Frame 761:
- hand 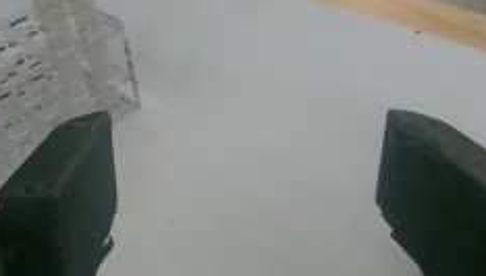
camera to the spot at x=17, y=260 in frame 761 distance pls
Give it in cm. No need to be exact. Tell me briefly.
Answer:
About 7 cm.
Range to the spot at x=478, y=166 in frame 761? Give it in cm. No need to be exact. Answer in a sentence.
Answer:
It's roughly 8 cm from the lens.
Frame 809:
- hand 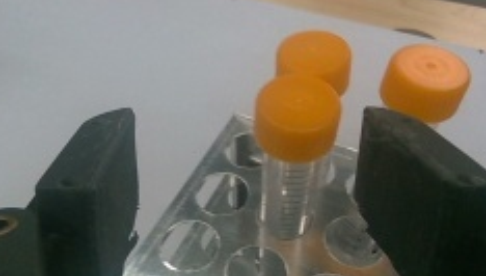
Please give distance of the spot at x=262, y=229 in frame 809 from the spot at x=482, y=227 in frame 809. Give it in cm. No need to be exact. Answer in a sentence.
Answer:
My estimate is 8 cm.
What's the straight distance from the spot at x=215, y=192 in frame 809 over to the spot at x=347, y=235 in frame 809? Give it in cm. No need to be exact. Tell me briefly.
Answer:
~5 cm
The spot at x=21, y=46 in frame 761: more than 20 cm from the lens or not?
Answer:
yes
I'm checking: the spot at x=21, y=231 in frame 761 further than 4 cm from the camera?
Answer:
yes
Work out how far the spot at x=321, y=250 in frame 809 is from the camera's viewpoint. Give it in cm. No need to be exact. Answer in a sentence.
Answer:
I'd say 14 cm.
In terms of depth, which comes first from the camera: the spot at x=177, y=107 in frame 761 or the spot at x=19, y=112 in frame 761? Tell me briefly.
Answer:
Looks like the spot at x=19, y=112 in frame 761.
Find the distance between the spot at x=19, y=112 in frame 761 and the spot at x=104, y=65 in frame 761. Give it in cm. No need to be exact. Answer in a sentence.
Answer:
The distance is about 6 cm.
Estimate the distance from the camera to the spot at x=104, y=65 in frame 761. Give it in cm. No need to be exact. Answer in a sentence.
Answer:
It's 30 cm away.
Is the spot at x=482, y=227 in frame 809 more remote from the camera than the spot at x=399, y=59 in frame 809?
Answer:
no
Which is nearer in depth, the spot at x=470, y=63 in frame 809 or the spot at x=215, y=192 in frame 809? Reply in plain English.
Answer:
The spot at x=215, y=192 in frame 809, by the look of it.
